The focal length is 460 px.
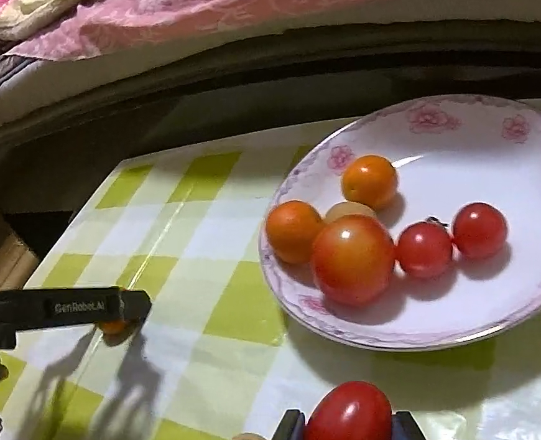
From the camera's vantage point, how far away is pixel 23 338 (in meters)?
0.366

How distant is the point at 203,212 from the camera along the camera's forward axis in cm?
37.2

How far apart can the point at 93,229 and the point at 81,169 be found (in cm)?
21.4

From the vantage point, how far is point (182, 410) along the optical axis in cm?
24.5

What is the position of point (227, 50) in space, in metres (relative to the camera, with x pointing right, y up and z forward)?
(-0.041, 0.149, 0.386)

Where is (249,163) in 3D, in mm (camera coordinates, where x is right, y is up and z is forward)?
(-18, 48, 393)

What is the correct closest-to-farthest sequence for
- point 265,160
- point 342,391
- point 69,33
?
point 342,391, point 265,160, point 69,33

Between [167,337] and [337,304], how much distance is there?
12.4cm

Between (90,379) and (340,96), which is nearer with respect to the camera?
(90,379)

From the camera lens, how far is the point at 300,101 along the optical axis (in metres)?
0.372

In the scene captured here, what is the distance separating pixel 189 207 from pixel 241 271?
105mm

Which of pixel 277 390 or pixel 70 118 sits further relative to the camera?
pixel 70 118

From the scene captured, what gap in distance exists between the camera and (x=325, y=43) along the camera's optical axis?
13.17 inches

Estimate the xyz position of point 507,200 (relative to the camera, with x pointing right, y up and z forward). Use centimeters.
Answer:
(13.1, 1.6, 23.8)

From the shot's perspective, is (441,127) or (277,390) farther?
(441,127)

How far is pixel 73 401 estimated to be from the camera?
0.943ft

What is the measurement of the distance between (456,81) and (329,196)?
0.393ft

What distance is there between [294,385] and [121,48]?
1.146ft

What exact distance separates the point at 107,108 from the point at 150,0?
164 mm

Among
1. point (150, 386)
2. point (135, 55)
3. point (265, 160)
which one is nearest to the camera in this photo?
point (150, 386)

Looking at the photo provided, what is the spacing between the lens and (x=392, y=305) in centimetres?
22.4

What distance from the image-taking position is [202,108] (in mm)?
428

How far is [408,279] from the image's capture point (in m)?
0.231
